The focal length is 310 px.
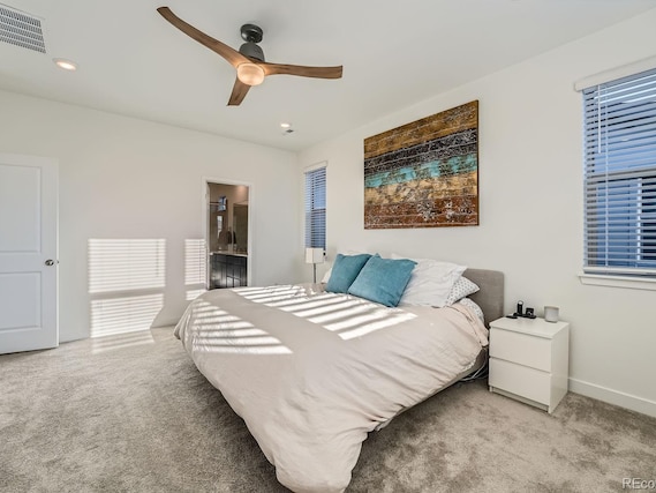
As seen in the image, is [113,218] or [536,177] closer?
[536,177]

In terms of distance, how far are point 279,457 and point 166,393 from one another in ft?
5.02

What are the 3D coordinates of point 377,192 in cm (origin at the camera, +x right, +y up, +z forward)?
(63, 69, 387)

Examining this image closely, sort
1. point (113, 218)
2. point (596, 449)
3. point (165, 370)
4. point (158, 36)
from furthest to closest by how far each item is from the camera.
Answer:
point (113, 218)
point (165, 370)
point (158, 36)
point (596, 449)

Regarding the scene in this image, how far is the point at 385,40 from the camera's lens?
234 cm

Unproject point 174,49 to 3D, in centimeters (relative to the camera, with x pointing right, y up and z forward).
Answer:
(-124, 159, 246)

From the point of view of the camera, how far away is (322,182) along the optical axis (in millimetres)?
4906

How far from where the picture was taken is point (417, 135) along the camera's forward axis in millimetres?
3388

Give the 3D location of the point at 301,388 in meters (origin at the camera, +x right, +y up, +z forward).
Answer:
(-0.12, -0.65, 1.40)

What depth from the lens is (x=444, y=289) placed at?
2.65 meters

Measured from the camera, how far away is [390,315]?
222 cm

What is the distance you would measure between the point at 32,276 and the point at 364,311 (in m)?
3.57

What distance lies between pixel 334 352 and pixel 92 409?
187 centimetres

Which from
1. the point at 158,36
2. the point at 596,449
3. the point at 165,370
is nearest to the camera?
the point at 596,449

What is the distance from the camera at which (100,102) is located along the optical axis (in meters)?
3.45

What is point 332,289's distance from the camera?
10.7ft

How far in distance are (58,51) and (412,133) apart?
3.32 meters

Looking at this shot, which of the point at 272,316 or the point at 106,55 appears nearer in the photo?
the point at 272,316

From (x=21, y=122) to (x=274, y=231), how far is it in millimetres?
3233

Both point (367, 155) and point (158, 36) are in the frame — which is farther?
point (367, 155)

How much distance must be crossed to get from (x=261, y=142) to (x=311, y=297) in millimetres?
3034

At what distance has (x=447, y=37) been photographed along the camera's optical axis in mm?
2314

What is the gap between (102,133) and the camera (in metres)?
3.71
